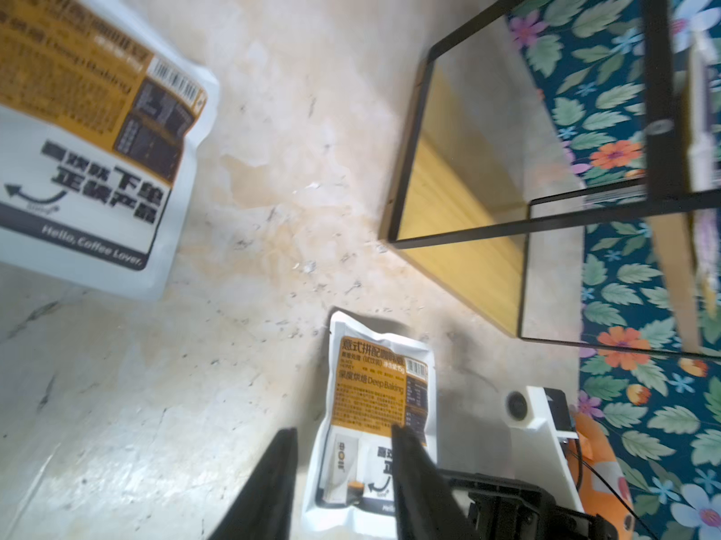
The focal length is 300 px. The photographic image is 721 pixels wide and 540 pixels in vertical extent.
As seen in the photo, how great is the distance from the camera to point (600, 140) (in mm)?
668

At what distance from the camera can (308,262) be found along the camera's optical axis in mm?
204

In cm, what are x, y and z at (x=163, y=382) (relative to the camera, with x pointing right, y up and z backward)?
(-9.7, -5.2, -14.5)

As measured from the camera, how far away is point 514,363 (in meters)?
0.418

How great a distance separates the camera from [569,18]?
0.501m

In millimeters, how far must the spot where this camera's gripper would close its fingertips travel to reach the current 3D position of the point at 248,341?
101

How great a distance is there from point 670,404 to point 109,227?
917mm

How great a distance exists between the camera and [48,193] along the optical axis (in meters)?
0.111

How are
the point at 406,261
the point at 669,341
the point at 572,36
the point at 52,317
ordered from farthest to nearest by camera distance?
the point at 669,341, the point at 572,36, the point at 406,261, the point at 52,317

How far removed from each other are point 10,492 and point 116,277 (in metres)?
0.083

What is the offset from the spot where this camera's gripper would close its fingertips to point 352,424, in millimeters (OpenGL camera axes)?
(-2, -45, -106)

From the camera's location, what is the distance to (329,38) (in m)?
0.227

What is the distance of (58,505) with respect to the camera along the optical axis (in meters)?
0.118

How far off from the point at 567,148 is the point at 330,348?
741 millimetres

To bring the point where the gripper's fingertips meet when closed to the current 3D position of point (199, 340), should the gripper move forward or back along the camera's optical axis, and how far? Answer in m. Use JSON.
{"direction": "forward", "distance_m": 0.062}

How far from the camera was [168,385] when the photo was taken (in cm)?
14.6

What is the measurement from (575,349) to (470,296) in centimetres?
44.9

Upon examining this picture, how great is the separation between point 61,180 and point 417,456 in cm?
15.5

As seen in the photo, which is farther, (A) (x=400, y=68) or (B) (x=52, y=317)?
(A) (x=400, y=68)

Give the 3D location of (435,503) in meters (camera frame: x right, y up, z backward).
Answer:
(0.015, -0.044, -0.061)

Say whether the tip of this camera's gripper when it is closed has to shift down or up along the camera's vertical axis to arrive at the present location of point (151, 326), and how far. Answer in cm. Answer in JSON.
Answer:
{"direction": "up", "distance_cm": 2.5}

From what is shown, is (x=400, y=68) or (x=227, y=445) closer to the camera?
(x=227, y=445)

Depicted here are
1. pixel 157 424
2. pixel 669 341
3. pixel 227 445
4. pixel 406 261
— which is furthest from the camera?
pixel 669 341

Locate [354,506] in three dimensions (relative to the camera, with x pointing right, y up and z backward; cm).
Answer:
(-0.4, -14.4, -19.6)

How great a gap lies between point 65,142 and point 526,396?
1.004 ft

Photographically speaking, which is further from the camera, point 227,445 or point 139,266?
point 227,445

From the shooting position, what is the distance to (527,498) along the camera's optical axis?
7.98 inches
